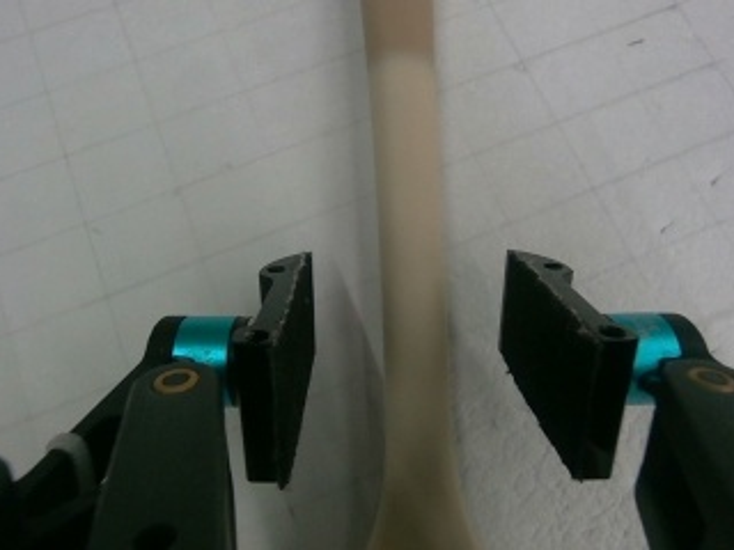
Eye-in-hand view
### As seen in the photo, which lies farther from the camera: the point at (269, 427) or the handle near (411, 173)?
The handle near (411, 173).

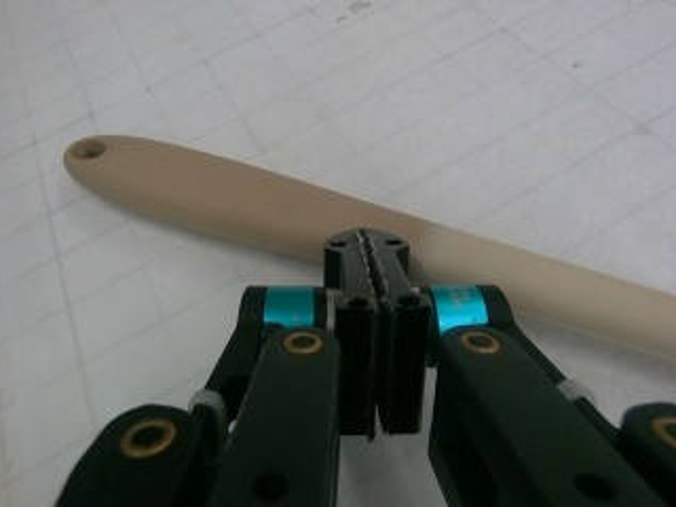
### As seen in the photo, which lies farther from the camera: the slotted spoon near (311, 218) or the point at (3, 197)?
The point at (3, 197).

